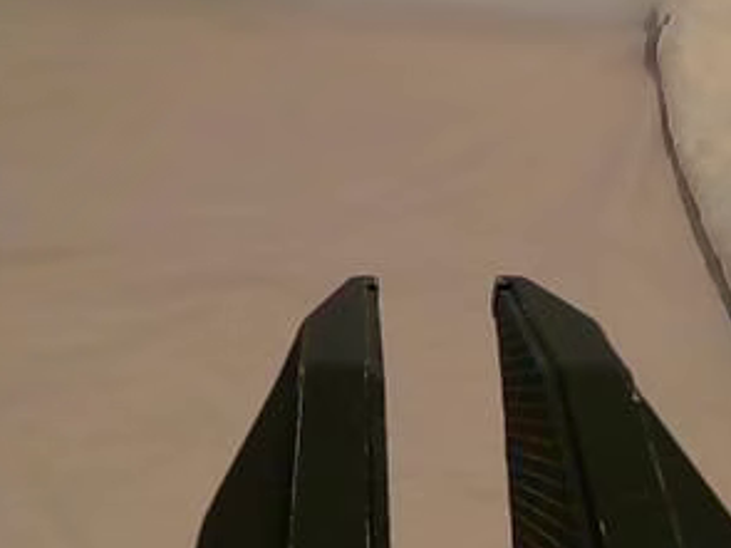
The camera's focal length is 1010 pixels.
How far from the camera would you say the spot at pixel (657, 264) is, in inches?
26.6 inches.
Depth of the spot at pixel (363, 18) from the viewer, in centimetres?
88.3 centimetres.
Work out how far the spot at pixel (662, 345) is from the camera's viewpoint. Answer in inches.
24.5 inches.
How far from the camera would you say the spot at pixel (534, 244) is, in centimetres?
68.4 centimetres.
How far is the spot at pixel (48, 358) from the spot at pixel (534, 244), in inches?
12.6 inches.
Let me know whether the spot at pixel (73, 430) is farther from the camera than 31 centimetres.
Yes.
